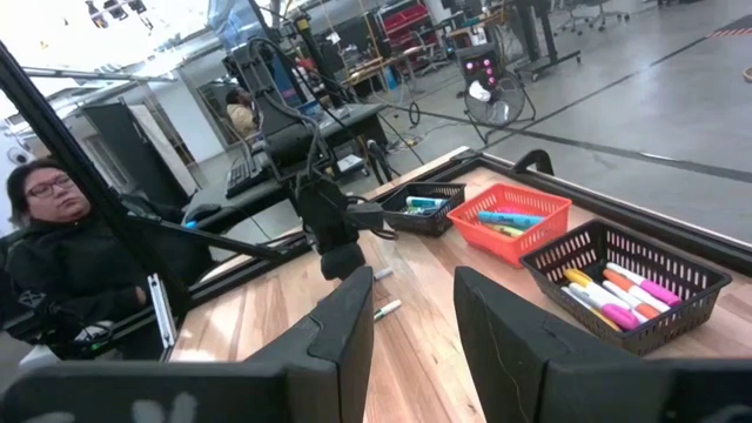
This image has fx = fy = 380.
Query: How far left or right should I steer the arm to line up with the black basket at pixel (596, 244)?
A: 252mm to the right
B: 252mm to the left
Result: A
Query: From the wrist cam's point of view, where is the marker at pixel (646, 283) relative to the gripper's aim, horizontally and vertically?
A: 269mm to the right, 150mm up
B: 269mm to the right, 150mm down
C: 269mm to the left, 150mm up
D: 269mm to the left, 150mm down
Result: B
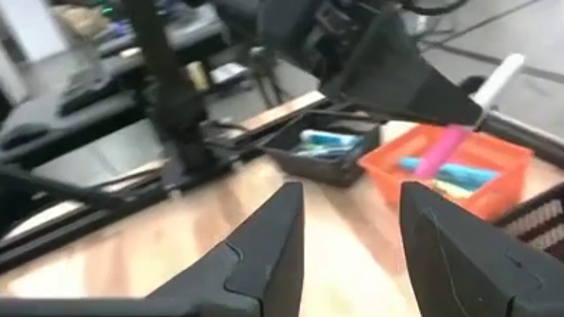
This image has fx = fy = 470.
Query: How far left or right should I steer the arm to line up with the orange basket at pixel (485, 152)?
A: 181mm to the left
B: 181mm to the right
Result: B
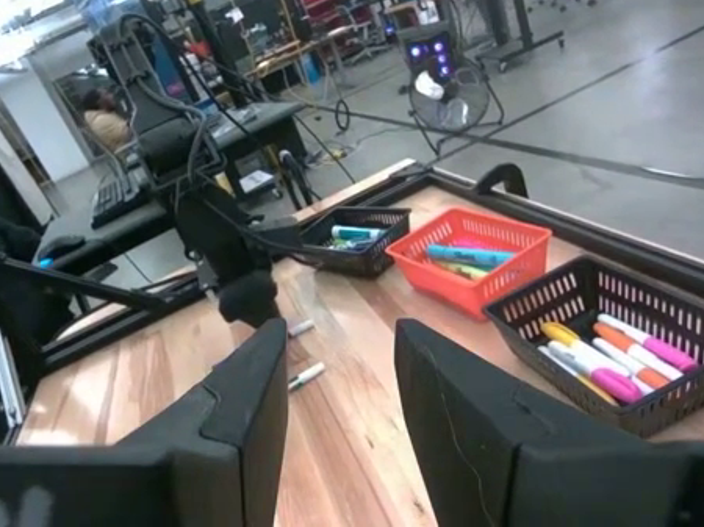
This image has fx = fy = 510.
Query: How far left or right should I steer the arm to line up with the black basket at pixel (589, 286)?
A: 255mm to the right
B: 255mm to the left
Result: A
